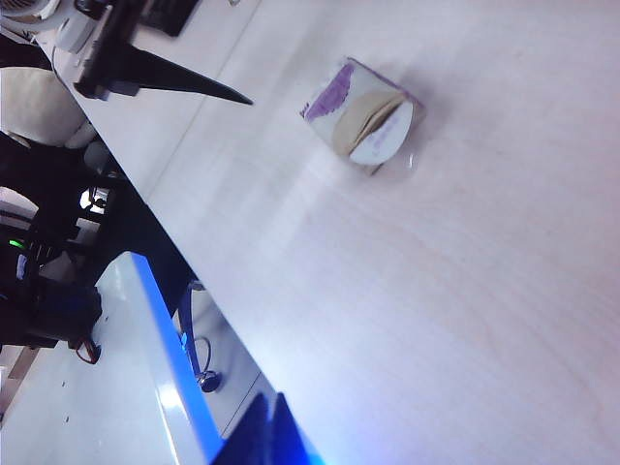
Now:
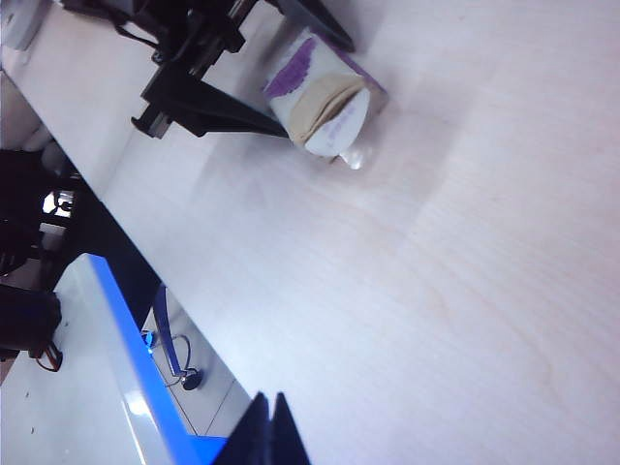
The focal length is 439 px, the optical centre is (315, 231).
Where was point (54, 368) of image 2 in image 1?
[92, 360]
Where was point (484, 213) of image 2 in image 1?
[537, 244]
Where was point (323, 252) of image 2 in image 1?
[366, 269]
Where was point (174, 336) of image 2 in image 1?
[196, 338]
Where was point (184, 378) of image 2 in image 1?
[203, 380]
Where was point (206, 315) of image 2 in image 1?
[245, 321]
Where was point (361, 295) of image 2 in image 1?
[404, 316]
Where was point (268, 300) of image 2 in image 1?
[308, 313]
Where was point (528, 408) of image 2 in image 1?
[573, 444]
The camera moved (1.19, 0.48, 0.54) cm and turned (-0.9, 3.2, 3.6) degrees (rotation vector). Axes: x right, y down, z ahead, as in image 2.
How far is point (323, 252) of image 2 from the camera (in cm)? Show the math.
In image 1: (366, 269)
Lens distortion: small
With the camera's turn undone = (366, 269) rotated by (0.9, -3.2, -3.6) degrees = (343, 259)
Shift in x = 343 - 323 = 20 px
Pixels from centre = 343 - 315 = 28 px
Depth = (focal length * move right - pixels from centre * move ahead) / shift = (439 * 1.19 - 28 * 0.54) / 20 = (522.41 - 15.12) / 20 = 507.29 / 20 = 25.4 cm
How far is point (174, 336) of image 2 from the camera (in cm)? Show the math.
In image 1: (196, 338)
Lens distortion: small
With the camera's turn undone = (196, 338) rotated by (0.9, -3.2, -3.6) degrees = (177, 341)
Shift in y = 341 - 336 = 5 px, too small to triangulate
Depth ~ 168.6 cm
